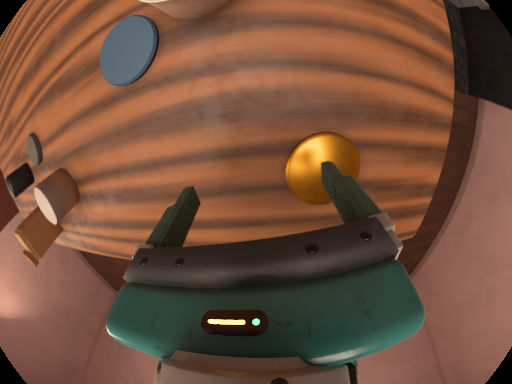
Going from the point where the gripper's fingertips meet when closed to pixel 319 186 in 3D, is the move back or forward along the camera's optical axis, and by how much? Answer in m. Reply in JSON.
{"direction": "forward", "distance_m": 0.065}

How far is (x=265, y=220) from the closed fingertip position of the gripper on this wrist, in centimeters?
11.7

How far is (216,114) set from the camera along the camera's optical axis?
0.182 m

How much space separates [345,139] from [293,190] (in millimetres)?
90

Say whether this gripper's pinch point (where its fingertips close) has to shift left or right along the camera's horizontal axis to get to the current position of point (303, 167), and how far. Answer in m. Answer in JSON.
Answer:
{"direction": "right", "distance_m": 0.055}

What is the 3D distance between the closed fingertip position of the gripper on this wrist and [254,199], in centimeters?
8.9

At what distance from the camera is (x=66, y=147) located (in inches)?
7.50

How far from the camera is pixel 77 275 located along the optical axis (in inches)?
64.62

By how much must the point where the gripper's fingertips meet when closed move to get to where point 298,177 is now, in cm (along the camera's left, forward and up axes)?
(-5.0, 5.9, 1.0)

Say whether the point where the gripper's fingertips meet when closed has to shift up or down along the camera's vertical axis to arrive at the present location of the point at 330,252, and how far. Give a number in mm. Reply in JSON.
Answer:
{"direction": "down", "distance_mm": 27}

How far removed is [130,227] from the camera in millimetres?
280

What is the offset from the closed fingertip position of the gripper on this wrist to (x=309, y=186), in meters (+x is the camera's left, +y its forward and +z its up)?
(-0.066, 0.066, 0.000)

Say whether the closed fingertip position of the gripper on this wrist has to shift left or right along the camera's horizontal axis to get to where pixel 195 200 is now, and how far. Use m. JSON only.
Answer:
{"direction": "left", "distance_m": 0.054}

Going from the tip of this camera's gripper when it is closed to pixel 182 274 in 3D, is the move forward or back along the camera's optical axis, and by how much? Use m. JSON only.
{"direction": "back", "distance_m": 0.095}

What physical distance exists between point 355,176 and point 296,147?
8.9cm

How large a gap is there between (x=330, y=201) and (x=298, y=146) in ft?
0.296

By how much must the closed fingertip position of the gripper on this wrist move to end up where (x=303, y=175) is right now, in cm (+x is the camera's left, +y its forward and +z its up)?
(-5.6, 5.8, 1.3)

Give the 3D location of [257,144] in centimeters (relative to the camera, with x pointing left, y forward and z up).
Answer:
(-0.2, 20.0, 5.4)

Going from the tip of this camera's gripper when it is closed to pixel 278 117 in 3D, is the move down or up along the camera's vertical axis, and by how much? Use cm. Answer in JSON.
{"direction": "up", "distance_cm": 7.4}

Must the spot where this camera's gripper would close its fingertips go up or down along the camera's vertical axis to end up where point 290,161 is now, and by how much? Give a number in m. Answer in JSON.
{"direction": "up", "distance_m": 0.028}
